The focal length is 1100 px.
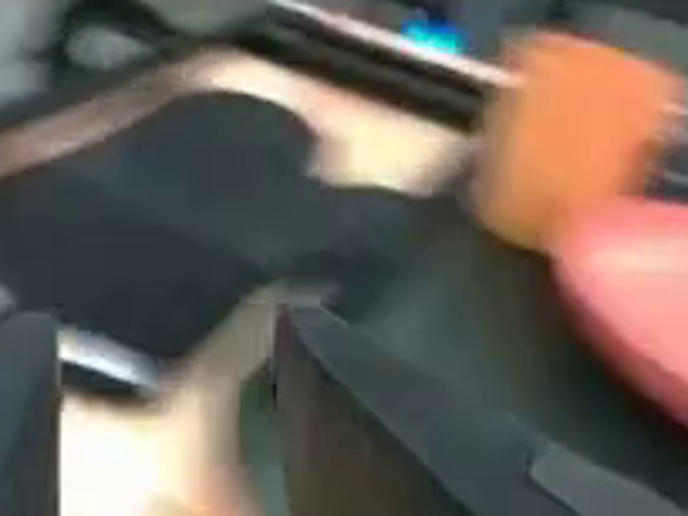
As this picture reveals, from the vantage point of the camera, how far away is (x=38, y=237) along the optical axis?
44.3cm

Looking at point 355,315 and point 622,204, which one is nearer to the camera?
point 355,315

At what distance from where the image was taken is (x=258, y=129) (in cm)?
64.5

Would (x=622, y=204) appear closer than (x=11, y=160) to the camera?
No

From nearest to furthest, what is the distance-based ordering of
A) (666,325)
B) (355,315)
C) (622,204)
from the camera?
(355,315) → (666,325) → (622,204)

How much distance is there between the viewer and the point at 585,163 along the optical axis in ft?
2.00

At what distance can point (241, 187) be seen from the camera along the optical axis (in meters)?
0.57

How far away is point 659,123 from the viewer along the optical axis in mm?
620

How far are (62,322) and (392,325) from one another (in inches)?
6.53

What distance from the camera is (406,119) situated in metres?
0.78

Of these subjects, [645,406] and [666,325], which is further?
[666,325]

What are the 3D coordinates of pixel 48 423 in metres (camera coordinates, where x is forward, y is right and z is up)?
(0.084, -0.023, -0.013)

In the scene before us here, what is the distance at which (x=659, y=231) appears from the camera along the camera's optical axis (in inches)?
24.90

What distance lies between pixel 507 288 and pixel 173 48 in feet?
0.95

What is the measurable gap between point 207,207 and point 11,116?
128 millimetres

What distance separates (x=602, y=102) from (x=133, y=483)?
1.113 ft

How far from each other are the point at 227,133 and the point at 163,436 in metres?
0.27

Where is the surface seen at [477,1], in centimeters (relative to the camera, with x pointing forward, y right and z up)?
(220.4, 24.3, 49.6)

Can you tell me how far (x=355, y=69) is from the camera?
32.45 inches

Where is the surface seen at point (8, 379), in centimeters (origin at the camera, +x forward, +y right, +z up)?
(8.4, -2.6, -1.0)

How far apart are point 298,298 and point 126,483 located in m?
0.15

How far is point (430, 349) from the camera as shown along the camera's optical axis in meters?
0.50

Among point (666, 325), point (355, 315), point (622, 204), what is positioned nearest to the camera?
point (355, 315)
